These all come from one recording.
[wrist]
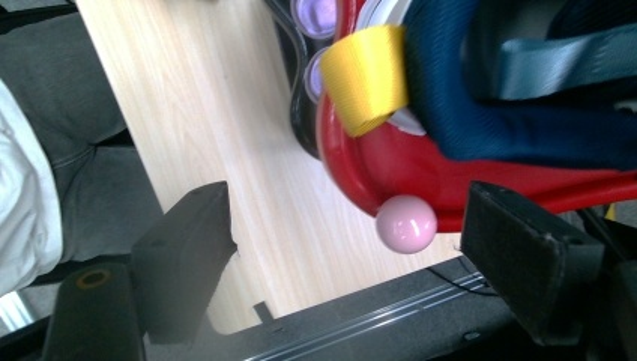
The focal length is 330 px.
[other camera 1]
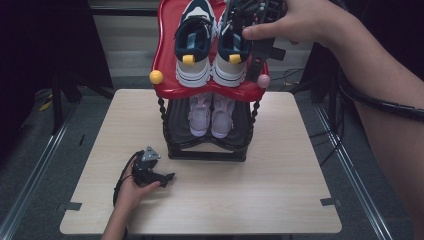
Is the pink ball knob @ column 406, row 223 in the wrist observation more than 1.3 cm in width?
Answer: Yes.
